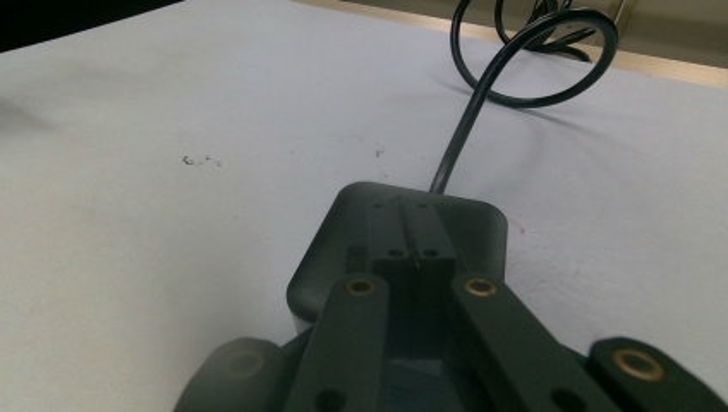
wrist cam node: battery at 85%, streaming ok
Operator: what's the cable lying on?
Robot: The white tabletop.
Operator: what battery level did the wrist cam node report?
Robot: 85%
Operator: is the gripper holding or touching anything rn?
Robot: Its fingers are over the dark box with rounded corners, but I can't tell if they're touching it.
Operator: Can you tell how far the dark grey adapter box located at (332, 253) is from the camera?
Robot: 11.0 cm
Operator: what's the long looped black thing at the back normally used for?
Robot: It's a cable, normally used to carry power or data.
